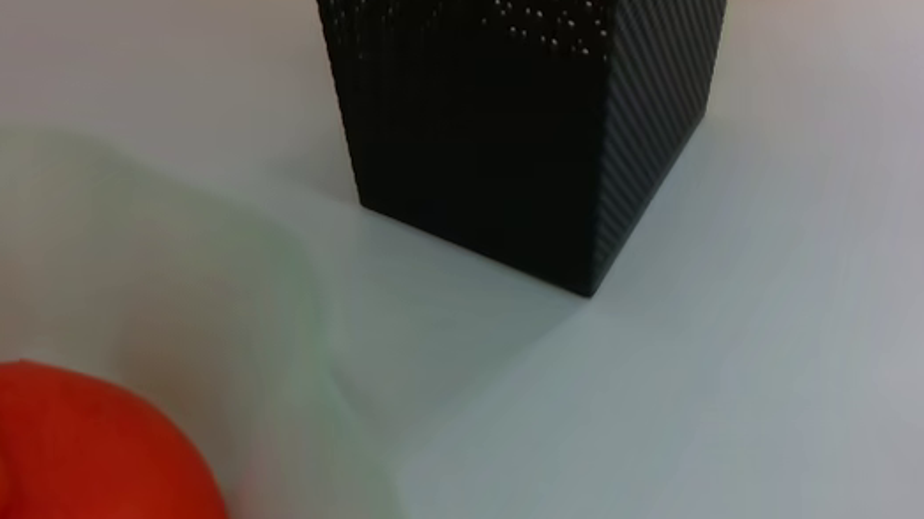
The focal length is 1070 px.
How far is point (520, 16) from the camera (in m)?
0.210
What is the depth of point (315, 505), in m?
0.256
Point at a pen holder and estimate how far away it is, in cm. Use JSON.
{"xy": [522, 83], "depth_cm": 22.4}
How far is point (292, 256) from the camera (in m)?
0.296
